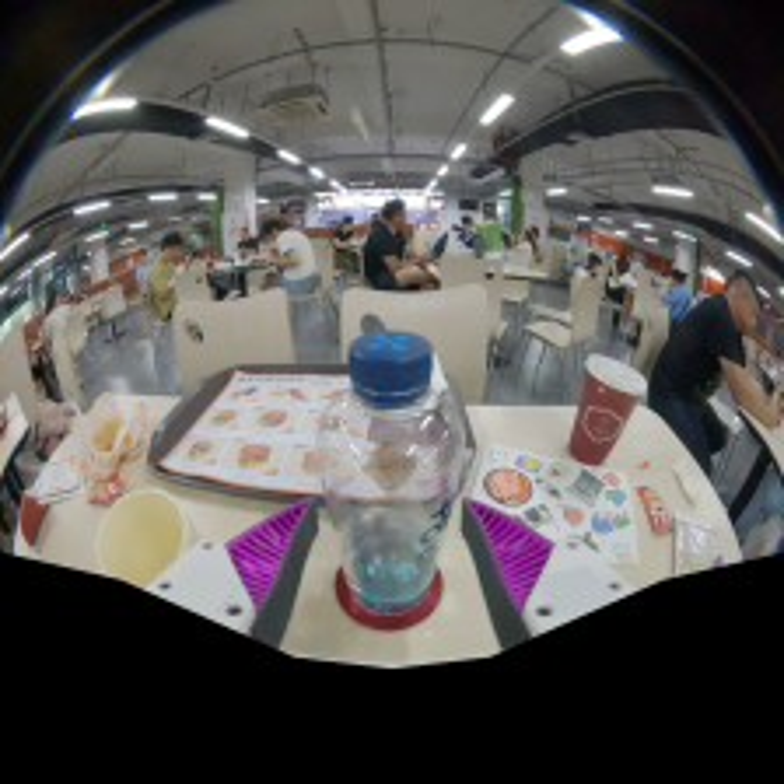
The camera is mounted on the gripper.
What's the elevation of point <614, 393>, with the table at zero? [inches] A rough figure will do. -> 4 in
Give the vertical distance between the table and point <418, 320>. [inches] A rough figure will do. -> 2 in
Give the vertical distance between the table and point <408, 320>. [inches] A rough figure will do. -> 2 in
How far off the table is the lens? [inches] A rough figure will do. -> 10 in
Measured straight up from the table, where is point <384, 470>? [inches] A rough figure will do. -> 7 in
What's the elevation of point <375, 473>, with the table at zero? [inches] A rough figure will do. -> 7 in
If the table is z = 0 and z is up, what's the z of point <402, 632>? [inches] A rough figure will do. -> 0 in
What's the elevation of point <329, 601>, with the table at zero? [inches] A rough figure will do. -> 0 in
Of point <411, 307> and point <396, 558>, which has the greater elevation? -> point <396, 558>
